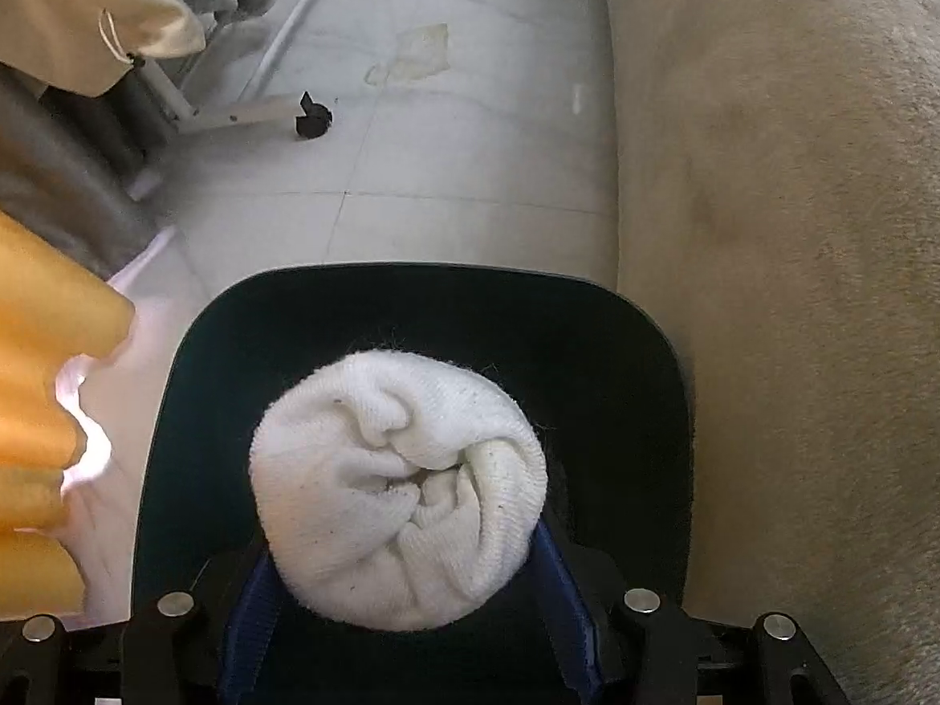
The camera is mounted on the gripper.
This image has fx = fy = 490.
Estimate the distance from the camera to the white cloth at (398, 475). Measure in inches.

3.9 inches.

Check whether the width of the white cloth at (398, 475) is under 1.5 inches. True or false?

False.

